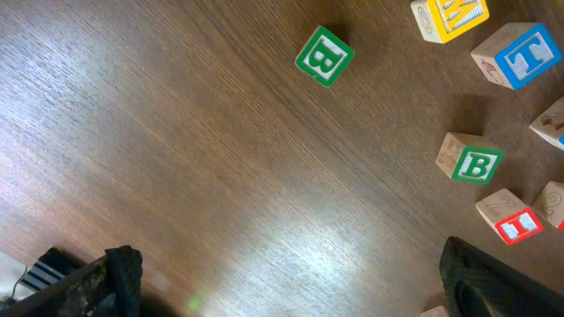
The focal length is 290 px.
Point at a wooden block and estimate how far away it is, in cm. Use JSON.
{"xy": [517, 53], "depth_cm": 18.1}
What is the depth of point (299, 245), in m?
0.305
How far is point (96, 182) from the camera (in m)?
0.291
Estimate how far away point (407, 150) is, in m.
0.249
